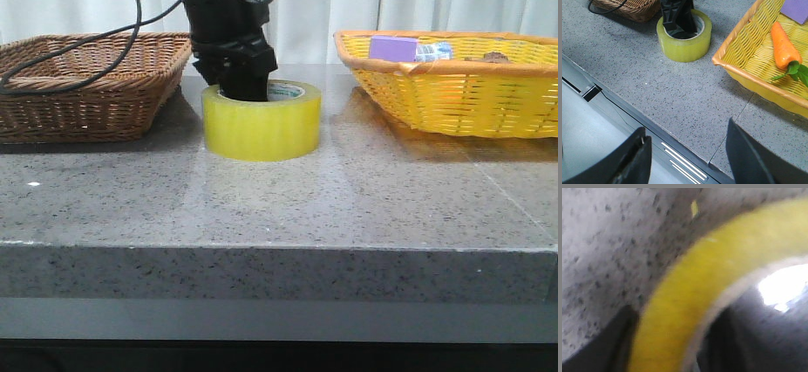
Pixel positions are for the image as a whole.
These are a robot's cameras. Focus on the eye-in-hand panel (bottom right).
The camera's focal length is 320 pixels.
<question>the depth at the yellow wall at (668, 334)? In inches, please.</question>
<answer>3.6 inches or so.</answer>
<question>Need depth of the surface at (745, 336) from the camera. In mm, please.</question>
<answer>About 99 millimetres.</answer>
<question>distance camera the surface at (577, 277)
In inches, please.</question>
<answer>It's roughly 5.6 inches from the lens.</answer>
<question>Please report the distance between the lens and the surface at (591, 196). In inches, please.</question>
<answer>It's about 5.4 inches away.</answer>
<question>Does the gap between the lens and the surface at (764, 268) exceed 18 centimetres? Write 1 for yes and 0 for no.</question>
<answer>0</answer>
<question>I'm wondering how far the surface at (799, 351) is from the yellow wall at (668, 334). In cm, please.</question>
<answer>6.9 centimetres or so.</answer>
